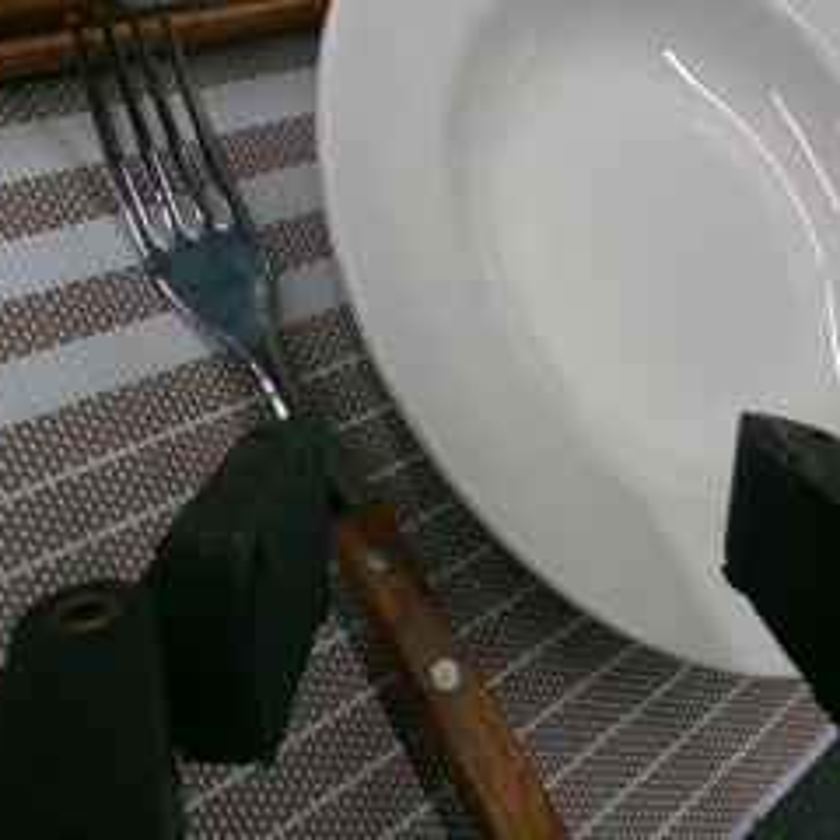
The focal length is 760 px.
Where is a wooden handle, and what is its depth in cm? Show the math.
Pixel: (498, 785)
Edges: (410, 698), (475, 663)
Apparent size = sqrt((475 - 410)**2 + (698 - 663)**2) = 74 px
Actual size ~ 1.4 cm
Depth = focal length * actual size / apparent size = 760 * 1.4 / 74 = 14.4 cm
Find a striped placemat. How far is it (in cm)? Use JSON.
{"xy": [19, 411], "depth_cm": 13.7}
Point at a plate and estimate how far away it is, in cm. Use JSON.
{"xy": [663, 211], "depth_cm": 20.7}
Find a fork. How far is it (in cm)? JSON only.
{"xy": [194, 229], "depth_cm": 15.7}
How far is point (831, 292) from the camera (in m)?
0.223
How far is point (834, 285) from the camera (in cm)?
22.3
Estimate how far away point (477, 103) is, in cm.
17.4
